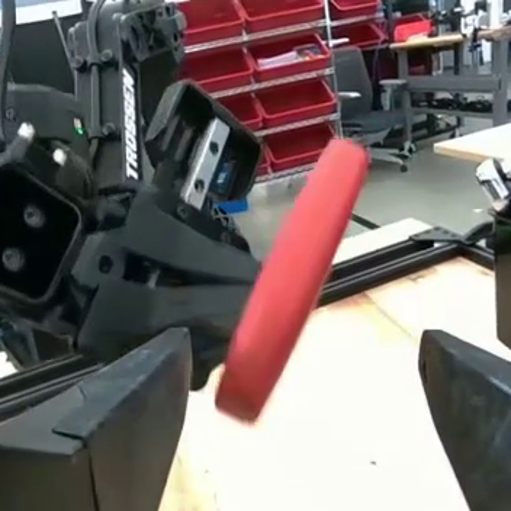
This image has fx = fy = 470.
**Question:** Estimate how far from the lens the red handle seen at (289, 283) is. In cm, please.
**Answer:** 10.4 centimetres.

**Question:** I need to line up with the red handle seen at (289, 283). How far sideways, in cm?
**Answer:** 0.4 centimetres to the left.

